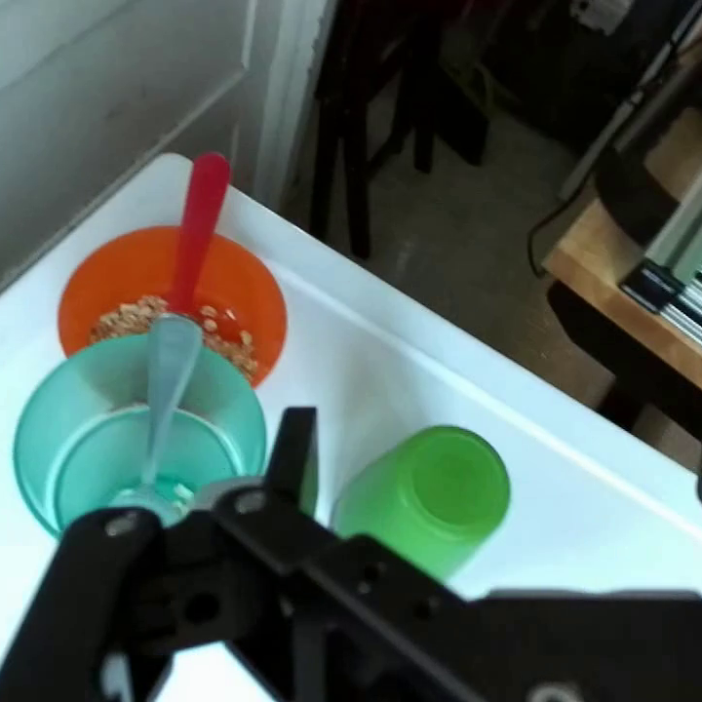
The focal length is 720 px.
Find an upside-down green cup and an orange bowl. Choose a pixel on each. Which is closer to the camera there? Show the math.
Upside-down green cup: pixel (438, 497), depth ≈ 31.2 cm
Orange bowl: pixel (263, 307), depth ≈ 40.8 cm
Comparison: 31.2 < 40.8
Closer to the camera: upside-down green cup
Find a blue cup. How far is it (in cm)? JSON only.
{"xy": [62, 429], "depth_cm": 23.7}
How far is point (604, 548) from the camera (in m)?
0.432
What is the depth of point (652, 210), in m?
0.543
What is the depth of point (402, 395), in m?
0.449
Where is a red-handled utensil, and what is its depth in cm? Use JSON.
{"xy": [202, 223], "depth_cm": 39.7}
